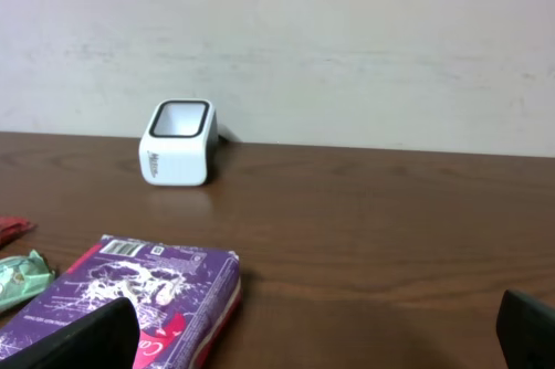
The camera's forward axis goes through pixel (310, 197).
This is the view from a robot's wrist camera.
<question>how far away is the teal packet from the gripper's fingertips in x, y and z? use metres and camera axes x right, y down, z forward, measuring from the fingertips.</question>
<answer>(-0.244, 0.032, 0.199)</answer>
